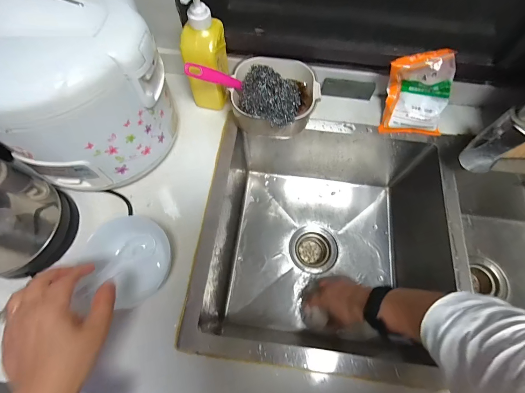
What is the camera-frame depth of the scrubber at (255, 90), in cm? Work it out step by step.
Edges: (184, 63), (294, 119)
True size across the line of sight ≈ 20.9 cm
Size in the image = √((294 - 184)² + (119 - 63)²) = 123 px
Focal length ≈ 280 px
Depth = focal length × true size / size in the image = 280 × 20.9 / 123 = 47.6 cm
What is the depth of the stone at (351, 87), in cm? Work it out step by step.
Edges: (321, 86), (374, 91)
True size across the line of sight ≈ 10.8 cm
Size in the image = √((374 - 321)² + (91 - 86)²) = 53 px
Depth = focal length × true size / size in the image = 280 × 10.8 / 53 = 57.1 cm
